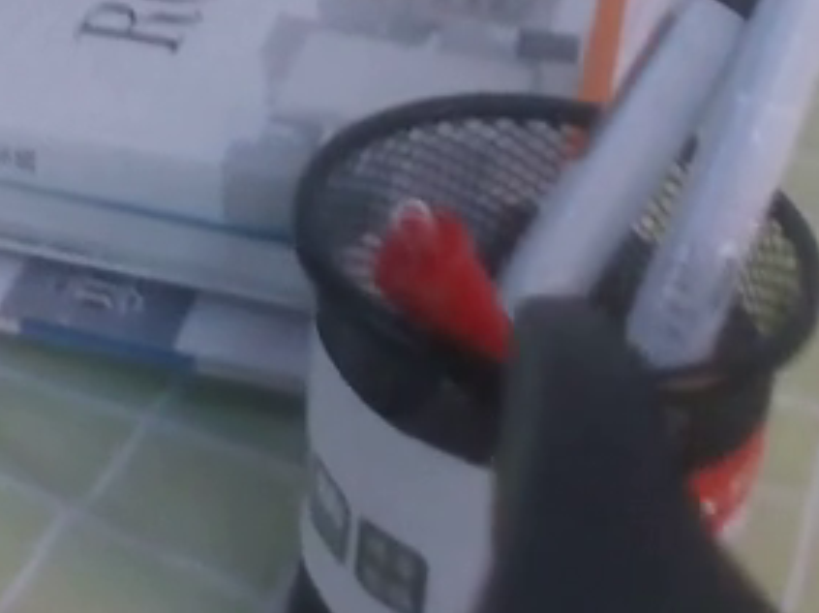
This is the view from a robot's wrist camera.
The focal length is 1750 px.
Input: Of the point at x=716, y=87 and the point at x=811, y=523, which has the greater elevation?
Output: The point at x=716, y=87
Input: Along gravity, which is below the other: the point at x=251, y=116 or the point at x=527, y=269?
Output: The point at x=251, y=116
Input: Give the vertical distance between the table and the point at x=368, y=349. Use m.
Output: About 0.089 metres
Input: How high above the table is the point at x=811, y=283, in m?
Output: About 0.098 metres
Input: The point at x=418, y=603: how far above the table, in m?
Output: About 0.044 metres
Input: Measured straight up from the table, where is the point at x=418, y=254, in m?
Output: About 0.119 metres
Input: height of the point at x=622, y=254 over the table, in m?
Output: About 0.083 metres
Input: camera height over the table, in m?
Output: About 0.264 metres
